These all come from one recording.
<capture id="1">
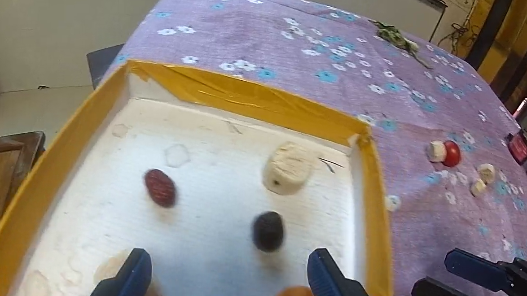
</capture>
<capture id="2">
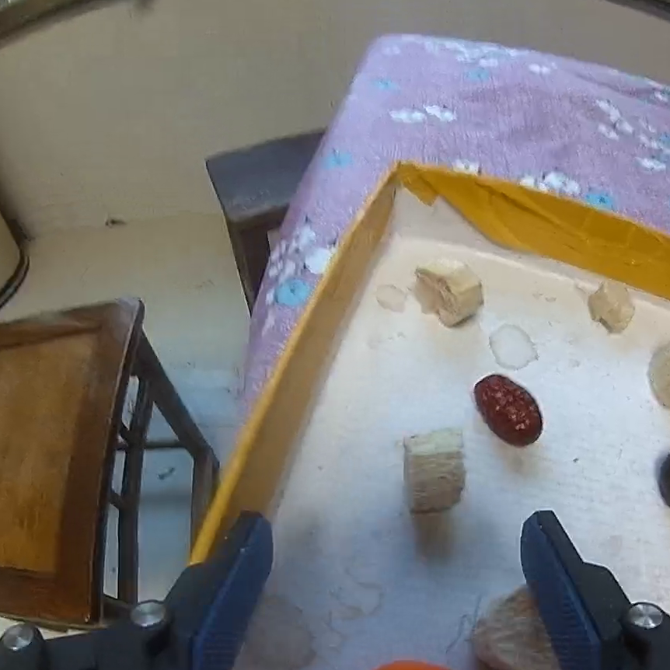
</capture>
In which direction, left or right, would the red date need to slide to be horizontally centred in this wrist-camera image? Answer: left
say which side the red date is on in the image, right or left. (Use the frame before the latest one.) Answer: left
